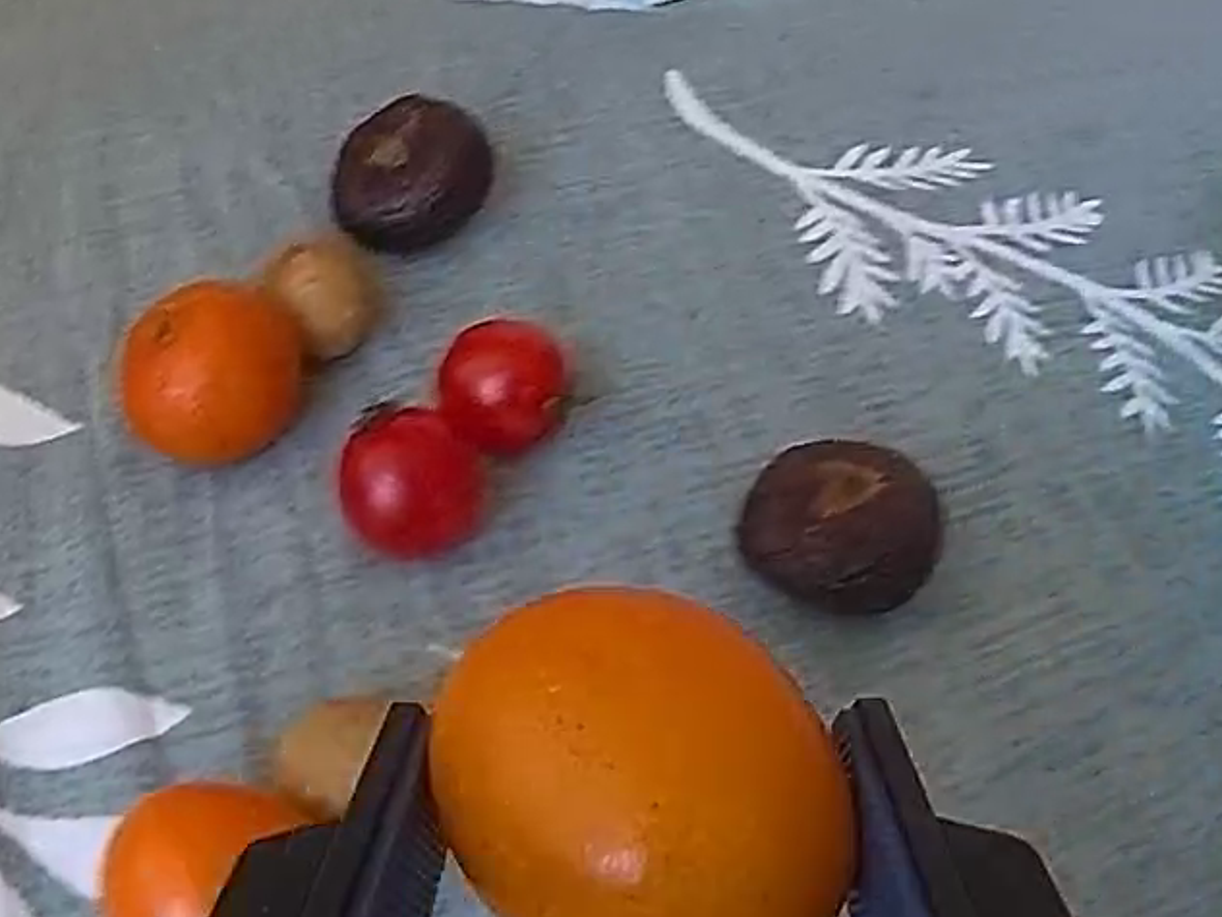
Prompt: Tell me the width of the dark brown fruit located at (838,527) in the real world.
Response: 3.7 cm

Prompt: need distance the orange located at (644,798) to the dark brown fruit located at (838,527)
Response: 12.3 cm

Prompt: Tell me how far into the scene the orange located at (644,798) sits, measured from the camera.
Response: 10.0 cm

